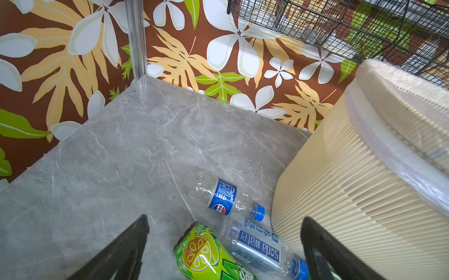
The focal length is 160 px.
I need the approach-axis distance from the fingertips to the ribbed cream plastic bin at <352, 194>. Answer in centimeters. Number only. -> 7.6
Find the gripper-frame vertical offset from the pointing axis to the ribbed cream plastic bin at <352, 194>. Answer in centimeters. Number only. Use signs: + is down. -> +5.2
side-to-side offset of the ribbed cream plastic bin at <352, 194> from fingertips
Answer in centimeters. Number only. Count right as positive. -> +15.5
